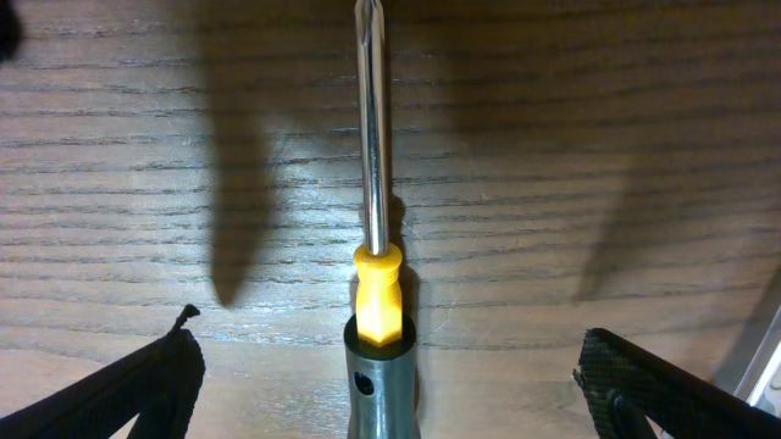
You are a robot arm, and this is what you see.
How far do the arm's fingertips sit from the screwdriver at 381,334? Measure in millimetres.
9 millimeters
